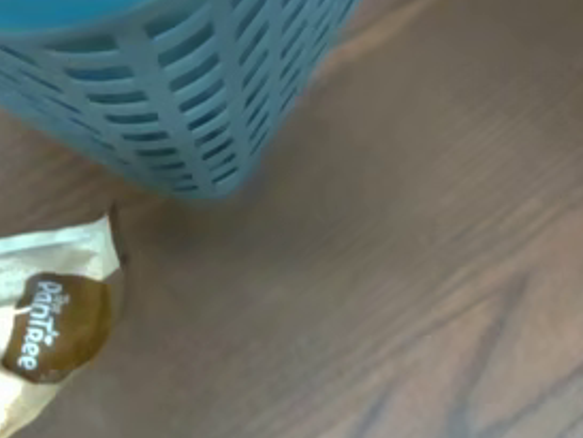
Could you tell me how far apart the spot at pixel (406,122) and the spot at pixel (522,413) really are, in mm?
194 millimeters

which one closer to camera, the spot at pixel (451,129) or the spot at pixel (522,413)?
The spot at pixel (522,413)

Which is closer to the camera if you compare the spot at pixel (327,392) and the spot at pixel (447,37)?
The spot at pixel (327,392)

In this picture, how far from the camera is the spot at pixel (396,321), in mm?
421 millimeters

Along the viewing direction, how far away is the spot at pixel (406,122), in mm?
464 millimeters

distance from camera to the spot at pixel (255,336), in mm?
422 millimeters

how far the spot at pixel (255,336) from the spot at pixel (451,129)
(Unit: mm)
188 millimeters

